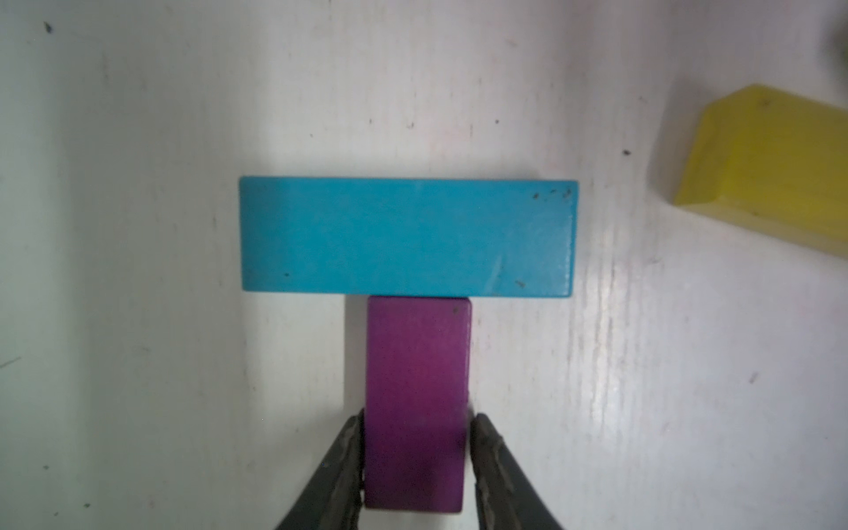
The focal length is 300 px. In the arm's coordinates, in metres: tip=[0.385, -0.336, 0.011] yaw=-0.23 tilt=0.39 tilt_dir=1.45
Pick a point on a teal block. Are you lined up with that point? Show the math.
Teal block: pixel (408, 236)
Going straight down, the gripper lands at: (419, 429)
Gap right in the image ≈ -0.002 m
Gap up in the image ≈ 0.058 m
Image right, in the arm's axes = (cos(yaw), sin(yaw)) = (cos(-0.23), sin(-0.23)) = (0.974, -0.228)
Image up, in the arm's axes = (-sin(yaw), cos(yaw)) = (0.228, 0.974)
Move = gap right · image right + gap up · image up = -0.002 · (0.974, -0.228) + 0.058 · (0.228, 0.974) = (0.011, 0.057) m
Goal = tip + move = (0.385, -0.336) + (0.011, 0.057) = (0.396, -0.279) m
Length of the move = √(0.011² + 0.057²) = 0.058 m
Lined up (within 0.02 m)? 0.058 ≥ 0.02, so no
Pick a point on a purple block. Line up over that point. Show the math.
Purple block: pixel (416, 367)
Going straight down, the gripper lands at: (419, 429)
Gap right in the image ≈ 0.000 m
Gap up in the image ≈ 0.024 m
Image right, in the arm's axes = (cos(yaw), sin(yaw)) = (cos(-0.23), sin(-0.23)) = (0.974, -0.228)
Image up, in the arm's axes = (-sin(yaw), cos(yaw)) = (0.228, 0.974)
Move = gap right · image right + gap up · image up = 0.000 · (0.974, -0.228) + 0.024 · (0.228, 0.974) = (0.005, 0.023) m
Goal = tip + move = (0.385, -0.336) + (0.005, 0.023) = (0.390, -0.313) m
Length of the move = √(0.005² + 0.023²) = 0.024 m
Lined up before moving (within 0.02 m)? 0.024 ≥ 0.02, so no
